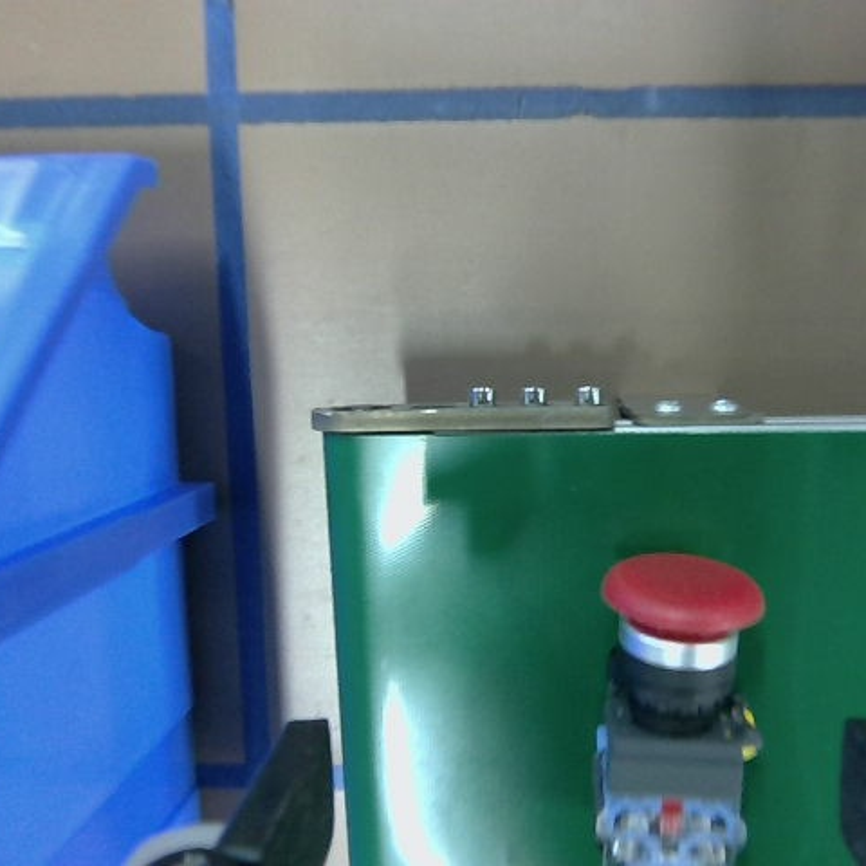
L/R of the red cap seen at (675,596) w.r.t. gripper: right
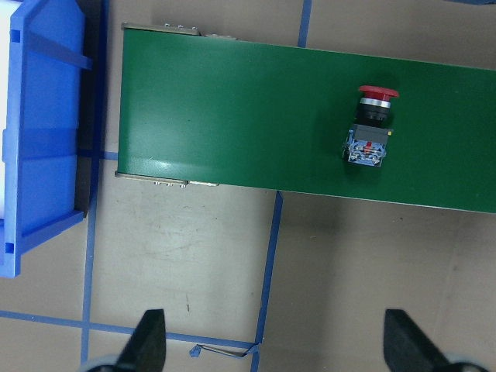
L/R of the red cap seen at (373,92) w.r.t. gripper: right
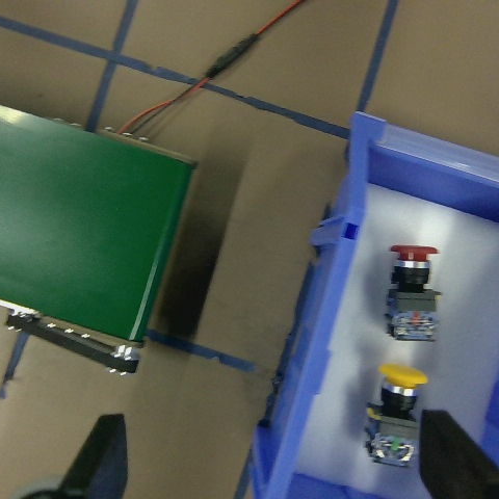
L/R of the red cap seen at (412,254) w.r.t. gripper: right
